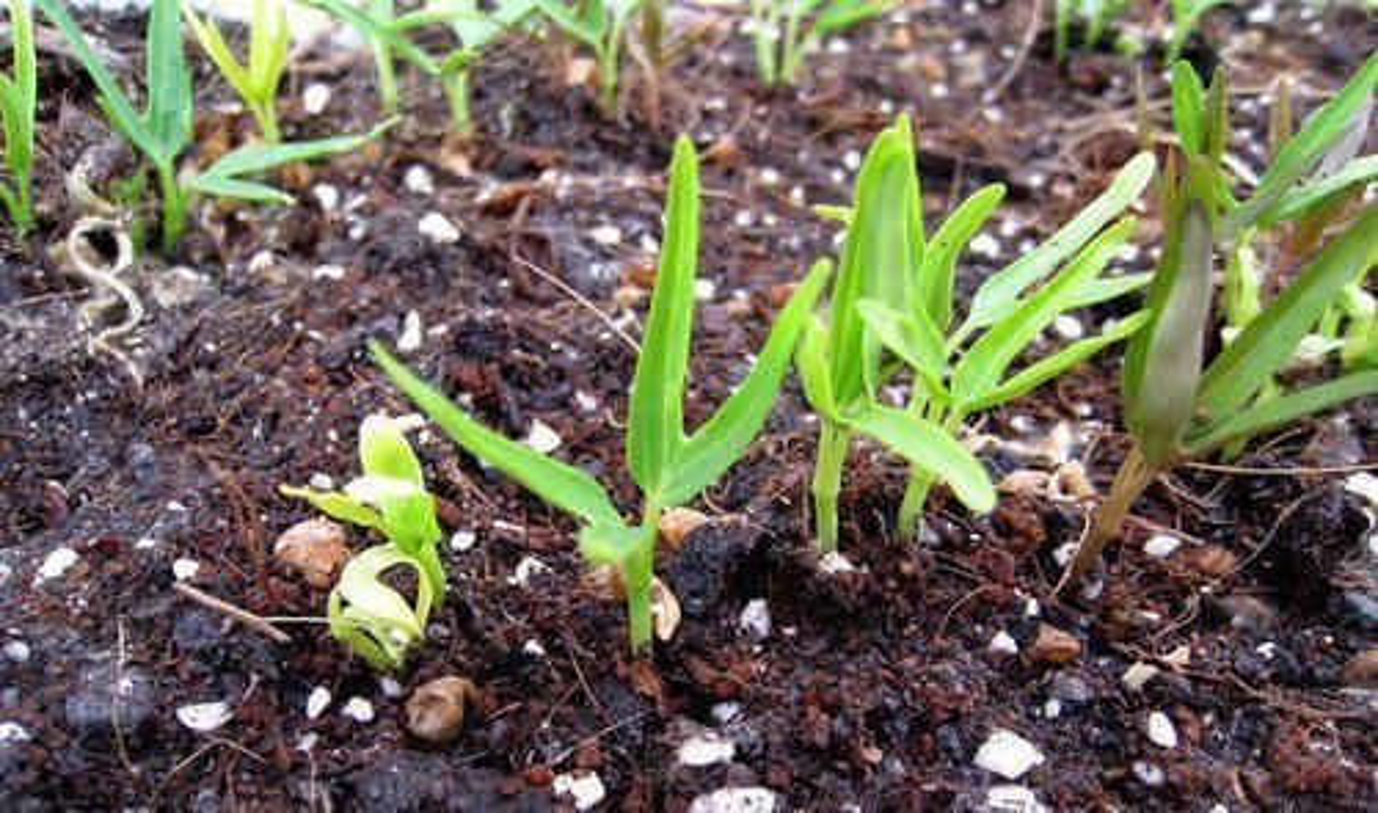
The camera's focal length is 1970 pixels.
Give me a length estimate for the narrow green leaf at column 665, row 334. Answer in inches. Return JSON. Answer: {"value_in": 1}
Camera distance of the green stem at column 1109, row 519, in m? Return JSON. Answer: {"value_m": 0.18}
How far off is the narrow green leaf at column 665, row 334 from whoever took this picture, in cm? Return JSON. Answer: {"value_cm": 16}
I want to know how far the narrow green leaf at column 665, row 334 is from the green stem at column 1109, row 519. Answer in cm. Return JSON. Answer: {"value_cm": 5}
